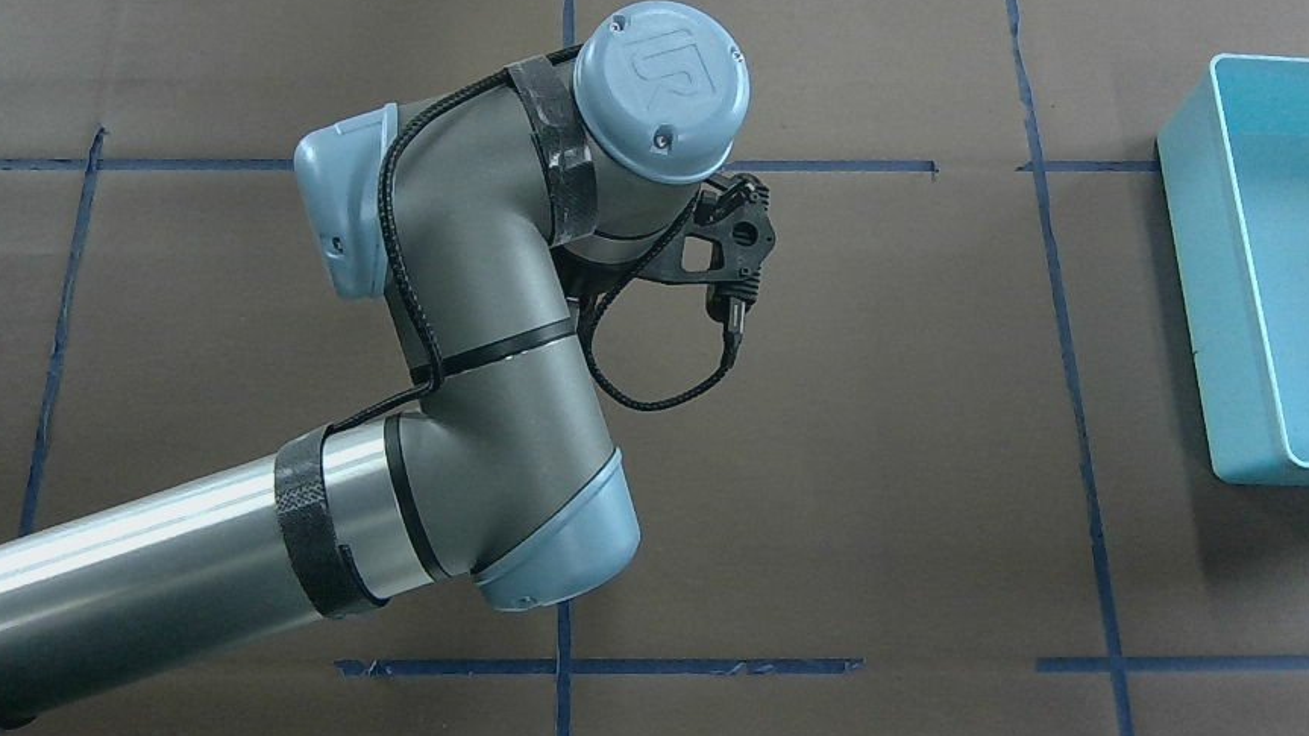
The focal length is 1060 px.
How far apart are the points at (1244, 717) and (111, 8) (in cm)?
106.9
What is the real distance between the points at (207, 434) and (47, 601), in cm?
39.4
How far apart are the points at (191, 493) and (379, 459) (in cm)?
8.3
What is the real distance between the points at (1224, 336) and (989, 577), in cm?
25.3
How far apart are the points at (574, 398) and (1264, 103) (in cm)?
72.1
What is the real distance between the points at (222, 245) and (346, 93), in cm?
17.0
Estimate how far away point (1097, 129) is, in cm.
91.6
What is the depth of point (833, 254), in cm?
87.0
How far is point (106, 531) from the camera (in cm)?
44.2
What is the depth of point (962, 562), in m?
0.788
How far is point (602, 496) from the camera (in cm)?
44.2
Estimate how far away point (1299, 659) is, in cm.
76.4
